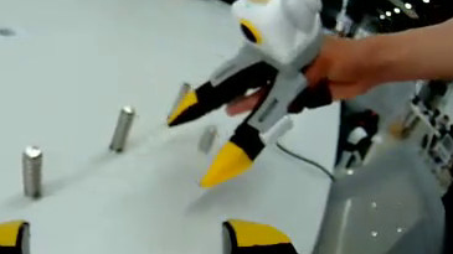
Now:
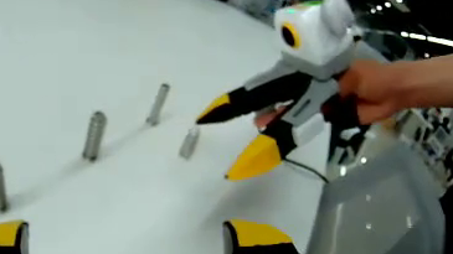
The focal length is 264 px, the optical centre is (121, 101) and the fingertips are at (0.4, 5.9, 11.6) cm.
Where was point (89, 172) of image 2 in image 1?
[115, 164]
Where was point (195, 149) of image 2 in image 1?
[213, 143]
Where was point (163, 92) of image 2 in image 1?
[184, 90]
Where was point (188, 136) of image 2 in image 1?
[206, 131]
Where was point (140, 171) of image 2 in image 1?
[163, 163]
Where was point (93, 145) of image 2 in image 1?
[120, 138]
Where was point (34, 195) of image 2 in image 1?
[61, 184]
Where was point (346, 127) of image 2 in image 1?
[354, 125]
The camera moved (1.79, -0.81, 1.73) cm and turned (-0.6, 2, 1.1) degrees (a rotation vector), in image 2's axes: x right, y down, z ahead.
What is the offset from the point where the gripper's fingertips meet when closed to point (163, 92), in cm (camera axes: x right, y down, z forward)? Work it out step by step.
Same point in image 1: (184, 90)
Lens distortion: too large to triangulate
Depth ≈ 31.7 cm
Right of the camera = (x - centre x) * depth / focal length = (163 - 121) * 31.7 / 264 = 5.0 cm
Down from the camera = (y - centre y) * depth / focal length = (92 - 101) * 31.7 / 264 = -1.1 cm
From the fingertips = (right, down, depth) - fingertips = (5.0, -1.1, 31.7) - (0.4, 5.9, 11.6) = (4.6, -7.0, 20.1) cm
Between the fingers? no
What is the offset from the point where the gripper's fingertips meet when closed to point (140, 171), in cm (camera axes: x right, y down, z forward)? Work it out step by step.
Same point in image 1: (163, 163)
Lens distortion: small
With the camera's turn undone = (163, 163) rotated by (0.6, -2, -1.1) degrees = (155, 159)
Disparity in x = 155 - 140 = 15 px
Pixels from centre = 155 - 121 = 34 px
Depth = (focal length * move right - pixels from centre * move ahead) / disparity = (264 * 1.79 - 34 * 1.73) / 15 = (472.56 - 58.82) / 15 = 413.74 / 15 = 27.6 cm
Right of the camera ≈ 2.0 cm
Down from the camera ≈ 7.6 cm
From the fingertips = (right, down, depth) - fingertips = (2.0, 7.6, 27.6) - (0.4, 5.9, 11.6) = (1.6, 1.7, 16.0) cm
Between the fingers? no
